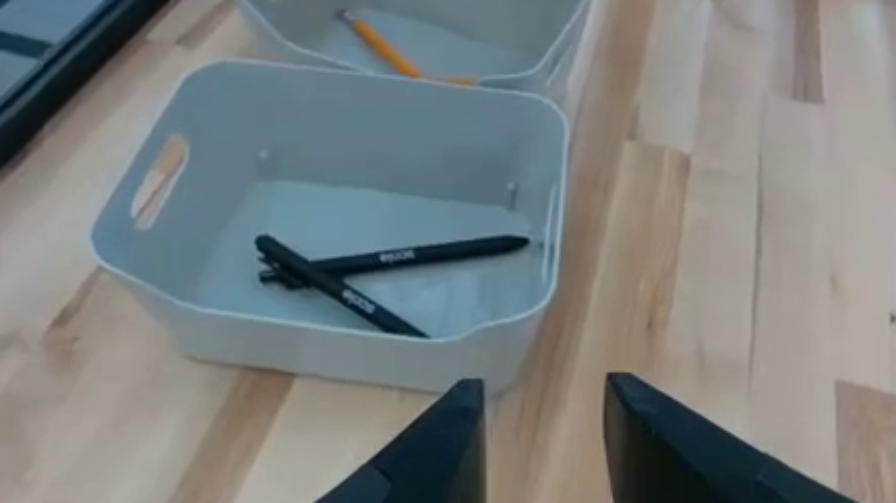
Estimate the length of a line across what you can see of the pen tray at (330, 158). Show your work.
Real span ≈ 15.3 cm
Opposite edges: (309, 372), (347, 73)
Apparent span = sqrt((347 - 309)^2 + (372 - 73)^2) = 301 px
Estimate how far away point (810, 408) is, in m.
0.333
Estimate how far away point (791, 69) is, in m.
0.495
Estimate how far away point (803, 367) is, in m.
0.347
